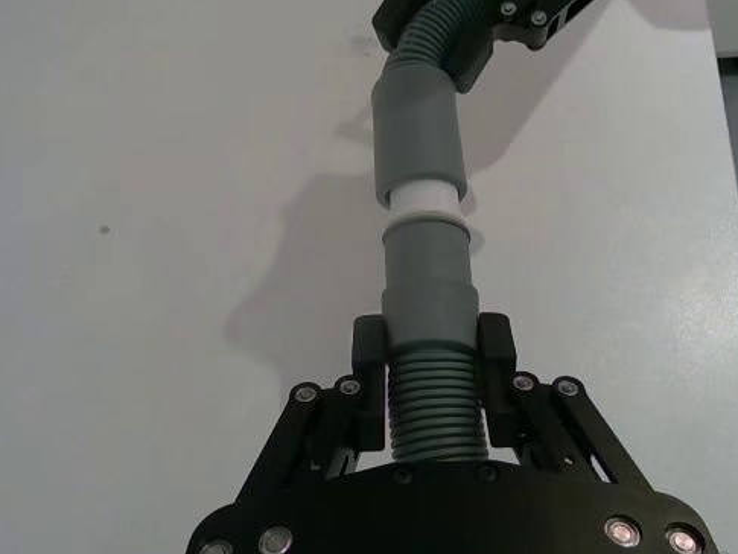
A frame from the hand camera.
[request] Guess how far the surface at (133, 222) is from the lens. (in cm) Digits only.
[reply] 35.0
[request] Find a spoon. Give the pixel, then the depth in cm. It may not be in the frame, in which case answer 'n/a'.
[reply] n/a
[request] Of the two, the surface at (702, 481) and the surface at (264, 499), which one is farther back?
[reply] surface at (702, 481)
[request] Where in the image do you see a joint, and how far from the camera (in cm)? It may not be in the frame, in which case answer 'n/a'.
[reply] (423, 198), 18.3 cm
